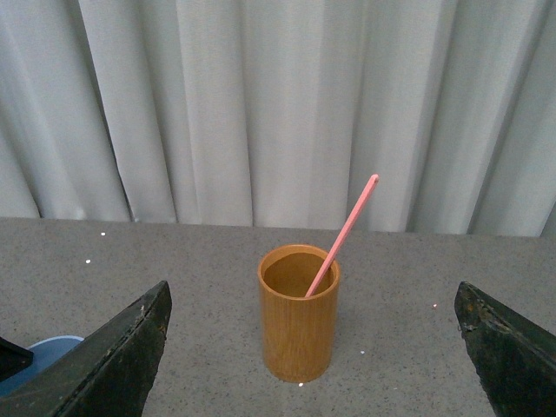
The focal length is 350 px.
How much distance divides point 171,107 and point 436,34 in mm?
402

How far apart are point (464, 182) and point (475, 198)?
0.123ft

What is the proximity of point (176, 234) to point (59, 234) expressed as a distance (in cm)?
21.1

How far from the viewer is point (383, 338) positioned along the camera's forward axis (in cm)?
42.7

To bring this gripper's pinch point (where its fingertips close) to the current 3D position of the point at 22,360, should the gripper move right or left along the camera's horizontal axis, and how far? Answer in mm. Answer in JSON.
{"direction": "left", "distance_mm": 221}

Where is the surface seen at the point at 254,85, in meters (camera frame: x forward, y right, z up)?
(0.532, -0.037, 0.196)

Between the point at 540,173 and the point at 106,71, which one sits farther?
the point at 540,173

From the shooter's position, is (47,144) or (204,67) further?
(47,144)

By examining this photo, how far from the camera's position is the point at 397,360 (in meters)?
0.40

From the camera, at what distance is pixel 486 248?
581 millimetres

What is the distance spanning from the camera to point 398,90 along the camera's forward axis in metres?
0.52

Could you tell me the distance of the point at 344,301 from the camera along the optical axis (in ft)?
1.57

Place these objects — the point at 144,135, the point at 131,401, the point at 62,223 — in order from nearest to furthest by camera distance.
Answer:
the point at 131,401 → the point at 144,135 → the point at 62,223

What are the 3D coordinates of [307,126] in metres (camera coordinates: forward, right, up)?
(0.535, 0.046, 0.134)

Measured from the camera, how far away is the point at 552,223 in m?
0.60

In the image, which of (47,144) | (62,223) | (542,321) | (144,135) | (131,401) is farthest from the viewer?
(62,223)

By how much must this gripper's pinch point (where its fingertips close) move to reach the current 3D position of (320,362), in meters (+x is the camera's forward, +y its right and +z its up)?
(0.270, 0.037, -0.139)

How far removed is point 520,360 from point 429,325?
40.8 cm

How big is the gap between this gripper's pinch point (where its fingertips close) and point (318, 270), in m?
0.28

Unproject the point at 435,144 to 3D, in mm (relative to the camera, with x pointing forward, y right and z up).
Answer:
(589, 270, 117)

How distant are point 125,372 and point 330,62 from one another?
49.0 cm

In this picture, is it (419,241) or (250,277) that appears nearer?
(250,277)

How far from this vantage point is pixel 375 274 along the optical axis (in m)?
0.53

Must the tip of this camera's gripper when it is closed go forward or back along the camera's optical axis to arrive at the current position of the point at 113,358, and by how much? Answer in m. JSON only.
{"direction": "back", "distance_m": 0.030}

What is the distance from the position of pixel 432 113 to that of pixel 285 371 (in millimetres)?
438

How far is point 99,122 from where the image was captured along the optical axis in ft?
1.82

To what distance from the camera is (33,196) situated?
66.3 centimetres
